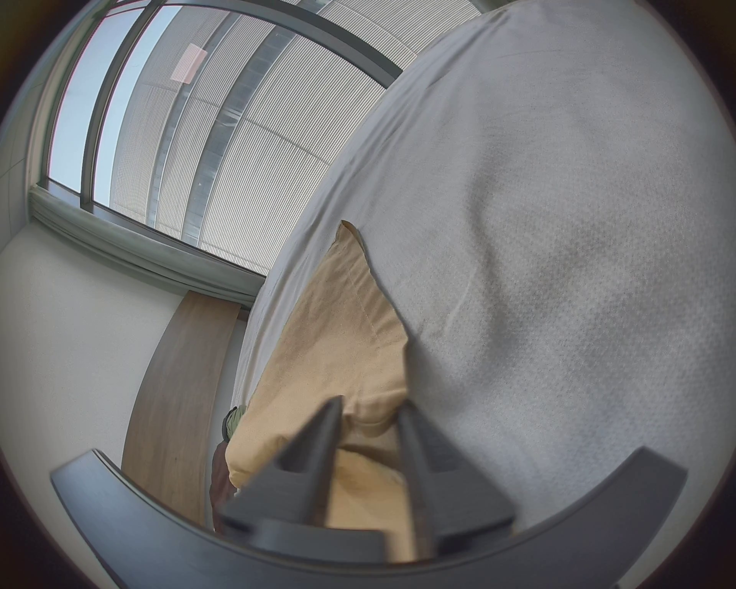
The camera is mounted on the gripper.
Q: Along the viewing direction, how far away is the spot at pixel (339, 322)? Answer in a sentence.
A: The distance from the camera to the spot at pixel (339, 322) is 15.1 cm.
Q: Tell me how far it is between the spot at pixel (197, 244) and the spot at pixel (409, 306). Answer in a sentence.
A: The Euclidean distance from the spot at pixel (197, 244) to the spot at pixel (409, 306) measures 149.3 cm.
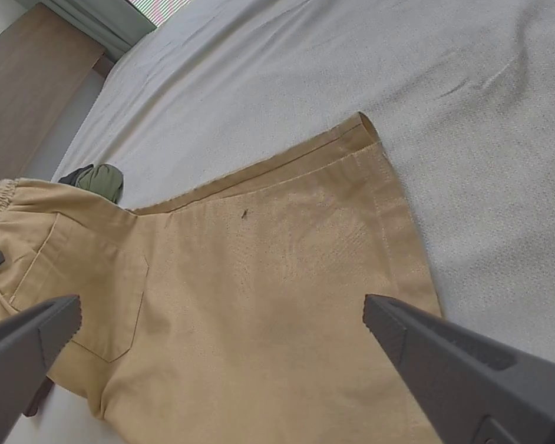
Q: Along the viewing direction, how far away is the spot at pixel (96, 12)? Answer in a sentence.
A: The distance from the camera to the spot at pixel (96, 12) is 92.0 cm.
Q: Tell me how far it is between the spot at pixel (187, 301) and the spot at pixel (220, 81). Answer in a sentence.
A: The Euclidean distance from the spot at pixel (187, 301) to the spot at pixel (220, 81) measures 33.0 cm.
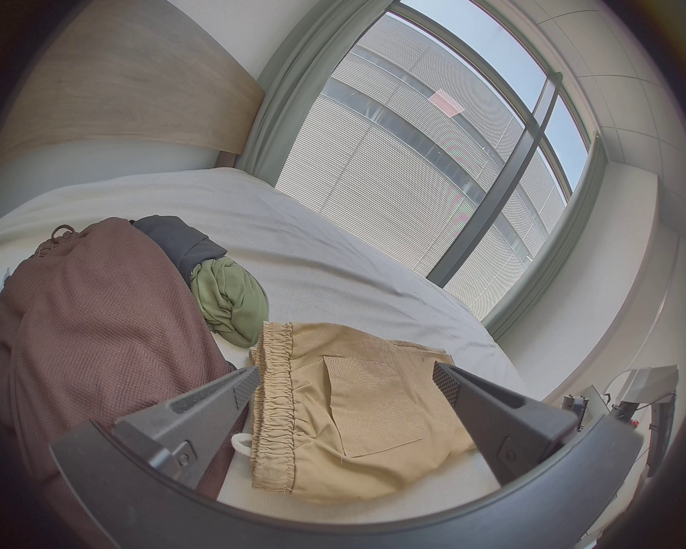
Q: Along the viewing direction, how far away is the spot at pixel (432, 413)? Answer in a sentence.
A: The distance from the camera to the spot at pixel (432, 413) is 20.8 cm.
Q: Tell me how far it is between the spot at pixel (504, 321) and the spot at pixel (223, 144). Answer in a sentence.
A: The Euclidean distance from the spot at pixel (504, 321) to the spot at pixel (223, 144) measures 247.4 cm.
